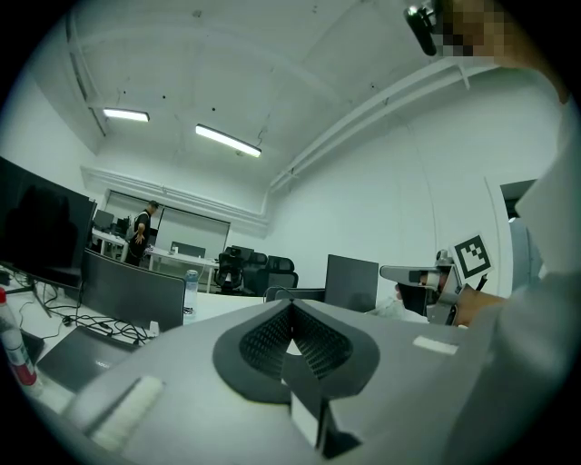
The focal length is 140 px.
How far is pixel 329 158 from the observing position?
2260 mm

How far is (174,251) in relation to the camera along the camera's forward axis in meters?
2.522

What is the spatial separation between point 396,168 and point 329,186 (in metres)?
1.032

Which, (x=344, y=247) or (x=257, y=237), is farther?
(x=257, y=237)

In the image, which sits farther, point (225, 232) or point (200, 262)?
point (225, 232)

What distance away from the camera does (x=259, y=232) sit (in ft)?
12.462

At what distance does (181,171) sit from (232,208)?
62.25 inches

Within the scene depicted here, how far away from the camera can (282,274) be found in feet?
4.847

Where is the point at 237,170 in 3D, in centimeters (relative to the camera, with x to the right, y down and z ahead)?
(-135.4, -159.3, 323.9)

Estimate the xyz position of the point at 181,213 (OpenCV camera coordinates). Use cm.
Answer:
(-275.9, -45.4, 292.8)

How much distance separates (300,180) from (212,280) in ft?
9.975

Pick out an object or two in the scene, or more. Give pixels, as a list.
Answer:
- distant standing person (141, 233)

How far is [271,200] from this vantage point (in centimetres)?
386.2

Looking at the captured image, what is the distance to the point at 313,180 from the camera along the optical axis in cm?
252.0

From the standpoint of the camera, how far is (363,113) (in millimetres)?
1287

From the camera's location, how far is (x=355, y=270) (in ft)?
2.508

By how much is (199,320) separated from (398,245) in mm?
1554

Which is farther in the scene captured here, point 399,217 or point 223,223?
point 223,223
